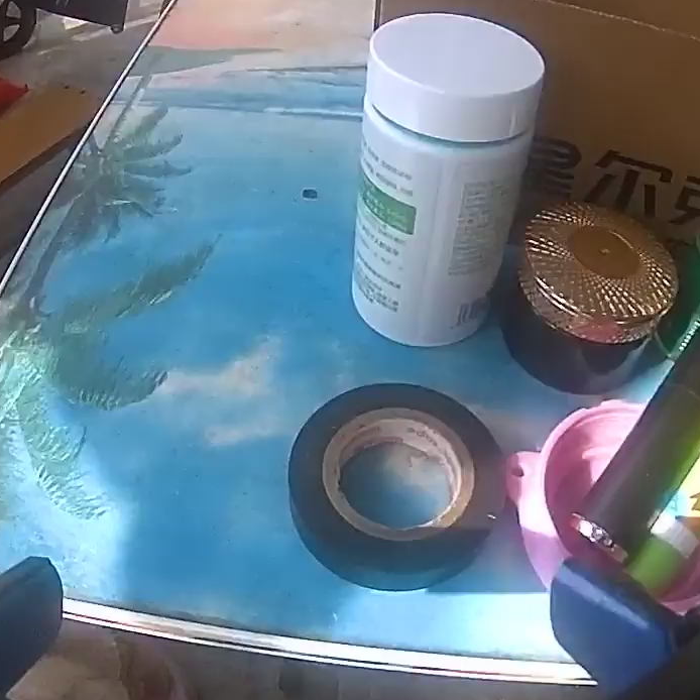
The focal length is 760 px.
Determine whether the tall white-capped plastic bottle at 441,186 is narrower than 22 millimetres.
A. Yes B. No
B
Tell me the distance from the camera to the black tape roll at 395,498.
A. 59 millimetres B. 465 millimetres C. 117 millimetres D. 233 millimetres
D
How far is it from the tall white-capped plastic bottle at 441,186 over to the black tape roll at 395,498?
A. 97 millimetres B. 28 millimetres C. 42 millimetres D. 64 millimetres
A
